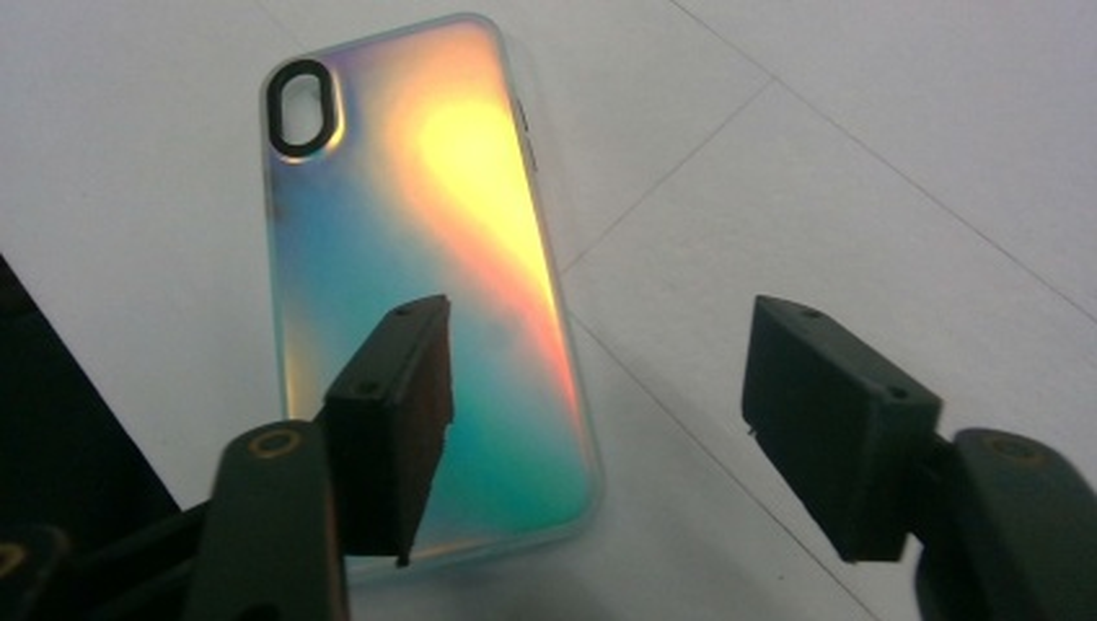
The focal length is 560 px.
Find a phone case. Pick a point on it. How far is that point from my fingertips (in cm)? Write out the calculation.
Where the fingertips would meet: at (592, 342), depth ≈ 11.2 cm
Phone case: at (404, 223), depth ≈ 16.1 cm
Forward = object depth - fingertip depth = 16.1 - 11.2 = 4.9 cm
Right of the fingertips ≈ -5.0 cm
Down from the fingertips ≈ -3.1 cm
Distance = √(forward² + right² + down²) = √(4.9² + (-5.0)² + (-3.1)²) = 7.7 cm
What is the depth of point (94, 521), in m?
0.152
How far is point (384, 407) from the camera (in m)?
0.070
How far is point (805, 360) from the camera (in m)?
0.081
